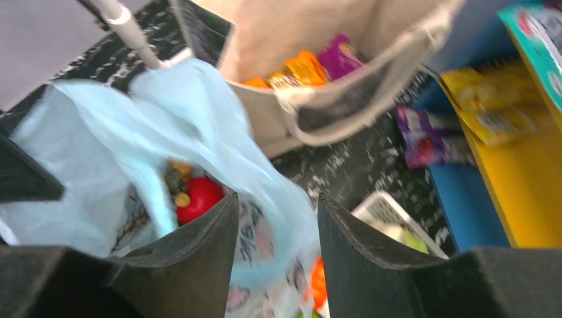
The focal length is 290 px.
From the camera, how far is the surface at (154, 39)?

Close to 63.7 cm.

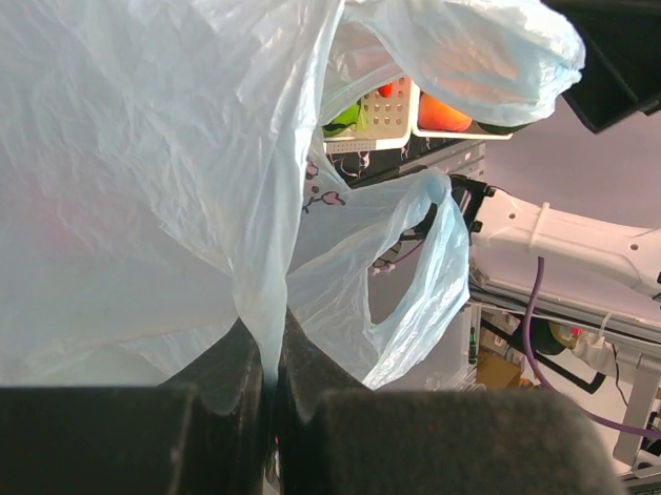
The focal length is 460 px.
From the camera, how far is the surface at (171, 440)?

Close to 3.3 cm.

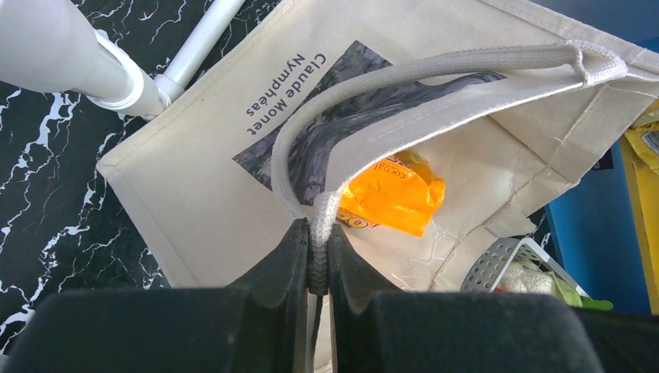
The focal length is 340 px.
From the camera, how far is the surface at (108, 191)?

Close to 35.9 cm.

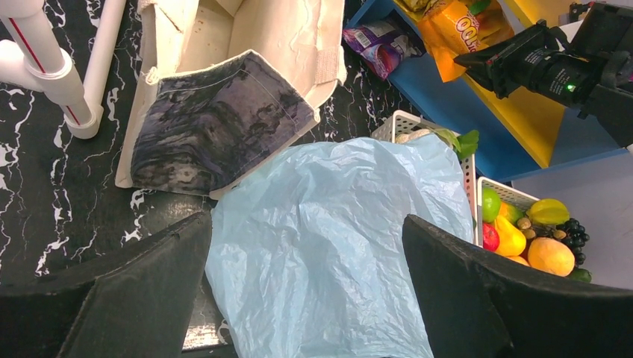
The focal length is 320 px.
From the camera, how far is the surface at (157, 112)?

Close to 25.7 cm.

